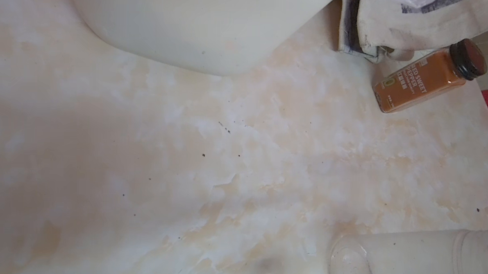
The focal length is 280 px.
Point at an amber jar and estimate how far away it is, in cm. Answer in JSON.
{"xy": [451, 66], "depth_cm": 30.3}
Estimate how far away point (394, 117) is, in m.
0.386
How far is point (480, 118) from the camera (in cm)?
50.7
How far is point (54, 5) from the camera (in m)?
0.223
